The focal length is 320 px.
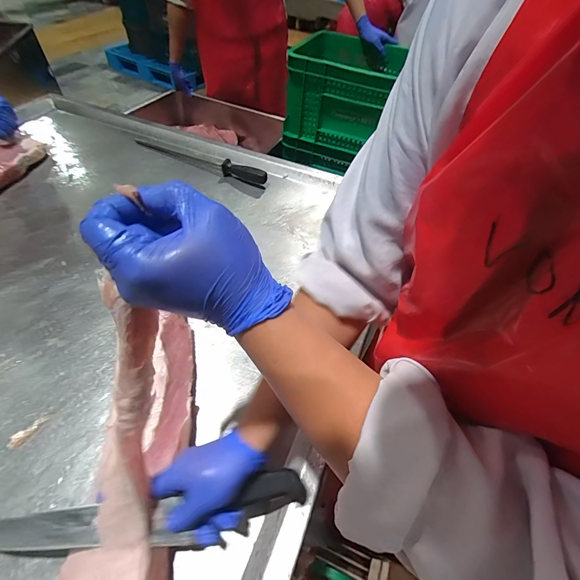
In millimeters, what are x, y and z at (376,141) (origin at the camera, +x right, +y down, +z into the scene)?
(80, -138, 300)

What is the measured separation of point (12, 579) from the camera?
358mm

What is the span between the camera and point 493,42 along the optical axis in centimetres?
18.7

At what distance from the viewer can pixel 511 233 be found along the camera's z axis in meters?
0.187

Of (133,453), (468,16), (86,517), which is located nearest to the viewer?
(468,16)

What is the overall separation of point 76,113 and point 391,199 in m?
1.160

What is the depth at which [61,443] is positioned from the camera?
443 millimetres

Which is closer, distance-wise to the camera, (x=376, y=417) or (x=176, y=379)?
(x=376, y=417)

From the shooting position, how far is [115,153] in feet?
2.927

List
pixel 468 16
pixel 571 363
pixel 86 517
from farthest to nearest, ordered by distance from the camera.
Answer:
pixel 86 517 → pixel 468 16 → pixel 571 363

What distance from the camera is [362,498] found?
0.572 feet

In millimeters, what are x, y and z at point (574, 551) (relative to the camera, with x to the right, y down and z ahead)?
(131, 121, 149)

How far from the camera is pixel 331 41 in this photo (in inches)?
48.21

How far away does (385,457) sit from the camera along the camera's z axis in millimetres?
177

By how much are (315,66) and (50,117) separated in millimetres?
822

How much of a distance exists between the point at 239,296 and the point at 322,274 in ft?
0.551

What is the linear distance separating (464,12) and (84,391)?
60.3cm

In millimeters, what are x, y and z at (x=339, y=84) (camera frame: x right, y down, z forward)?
(158, -659, 1036)

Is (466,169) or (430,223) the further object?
(430,223)

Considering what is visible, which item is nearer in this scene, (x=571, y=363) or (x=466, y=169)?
(x=571, y=363)

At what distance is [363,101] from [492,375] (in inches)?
42.78

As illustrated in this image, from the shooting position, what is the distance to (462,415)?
232 millimetres

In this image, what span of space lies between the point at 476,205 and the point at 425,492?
0.169m
